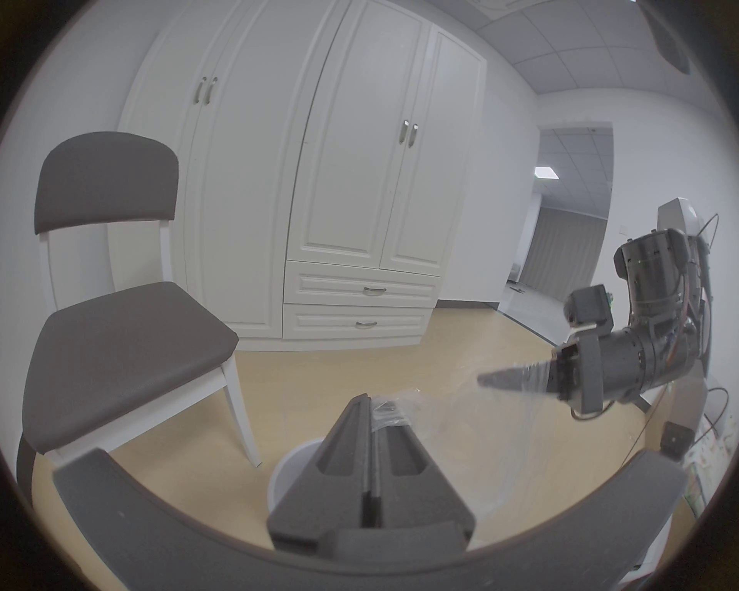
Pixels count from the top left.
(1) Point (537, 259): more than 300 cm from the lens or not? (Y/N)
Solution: Y
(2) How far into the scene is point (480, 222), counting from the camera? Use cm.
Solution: about 167.2 cm
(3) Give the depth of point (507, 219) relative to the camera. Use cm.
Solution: about 179.0 cm
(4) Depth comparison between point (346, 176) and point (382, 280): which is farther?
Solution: point (382, 280)
